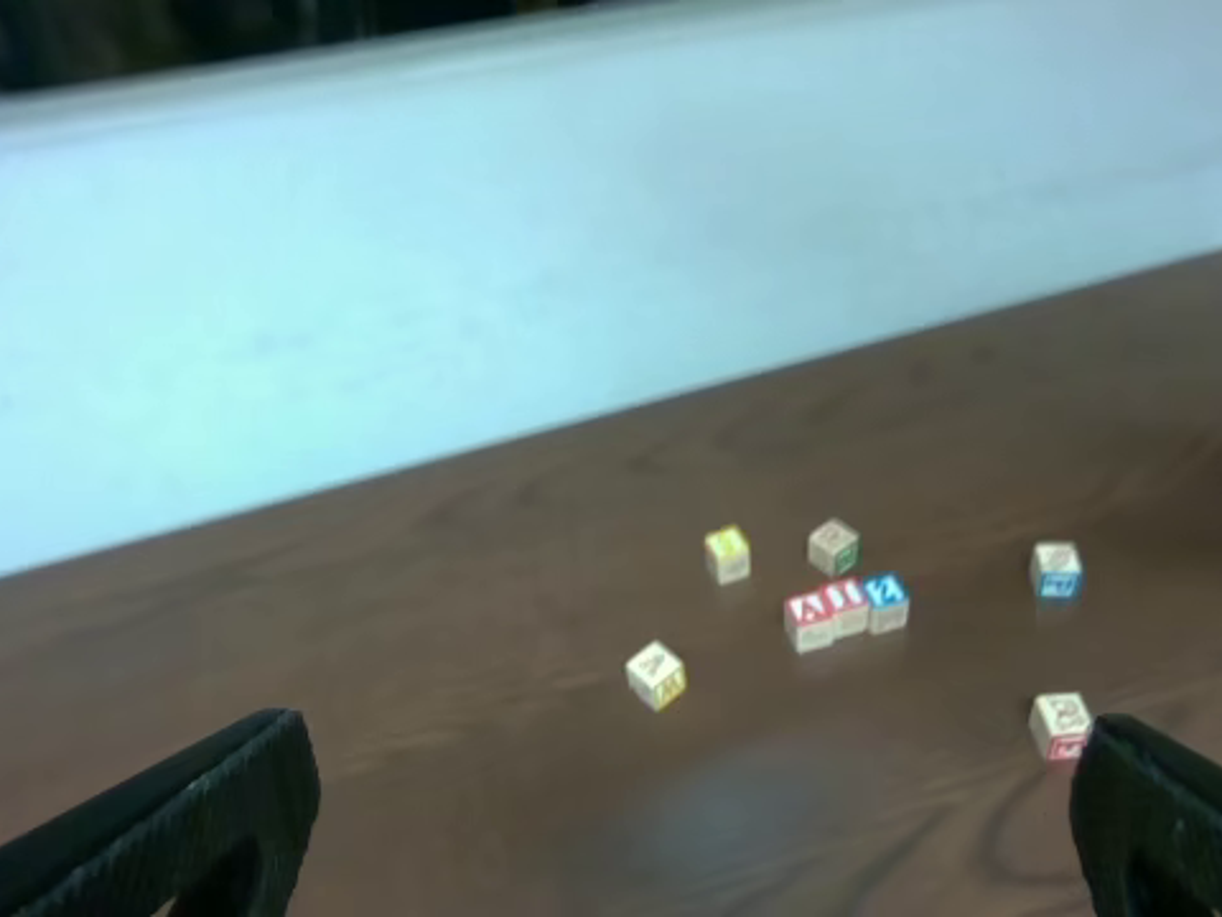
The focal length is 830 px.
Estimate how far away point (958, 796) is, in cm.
53.2
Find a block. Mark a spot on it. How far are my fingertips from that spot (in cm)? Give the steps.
Where the fingertips would meet: at (677, 752), depth: about 9.5 cm
Block: at (1062, 722), depth: about 53.4 cm
Ahead = object depth - fingertip depth = 53.4 - 9.5 = 43.9 cm
Right of the fingertips: about 24.6 cm
Down from the fingertips: about 13.7 cm
Distance = sqrt(ahead^2 + right^2 + down^2) = sqrt(43.9^2 + 24.6^2 + 13.7^2) = 52.2 cm
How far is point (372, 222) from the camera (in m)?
0.762
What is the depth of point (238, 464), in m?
0.837
